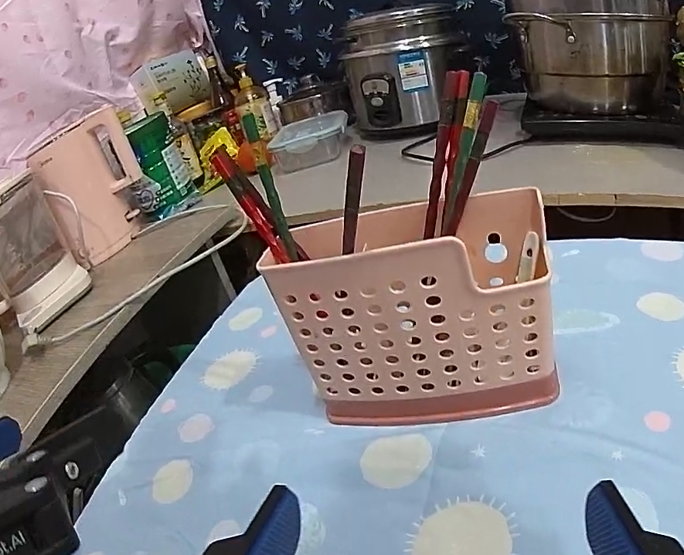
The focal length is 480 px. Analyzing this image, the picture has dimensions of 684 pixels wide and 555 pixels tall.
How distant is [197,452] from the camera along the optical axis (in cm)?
39.9

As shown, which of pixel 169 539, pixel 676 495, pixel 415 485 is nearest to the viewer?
pixel 676 495

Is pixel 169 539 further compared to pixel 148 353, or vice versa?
pixel 148 353

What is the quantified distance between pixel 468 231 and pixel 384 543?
8.60 inches

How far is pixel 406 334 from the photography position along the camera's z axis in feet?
1.015

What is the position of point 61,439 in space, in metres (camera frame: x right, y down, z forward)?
(-0.098, 0.048, 0.136)

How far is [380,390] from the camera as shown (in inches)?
13.66

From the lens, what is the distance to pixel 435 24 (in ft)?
2.672

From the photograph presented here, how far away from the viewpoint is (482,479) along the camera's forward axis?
0.280m

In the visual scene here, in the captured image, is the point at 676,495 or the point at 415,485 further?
the point at 415,485

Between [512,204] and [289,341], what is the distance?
0.931 ft

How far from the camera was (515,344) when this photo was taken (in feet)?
0.982

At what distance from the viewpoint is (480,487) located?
10.86 inches

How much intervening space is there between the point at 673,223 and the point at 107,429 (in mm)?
668

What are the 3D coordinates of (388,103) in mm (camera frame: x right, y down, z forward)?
(74, -334, 867)

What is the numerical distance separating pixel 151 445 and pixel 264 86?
3.249 feet

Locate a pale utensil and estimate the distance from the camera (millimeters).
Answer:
[527, 258], 317 millimeters

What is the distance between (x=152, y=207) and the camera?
0.914 metres
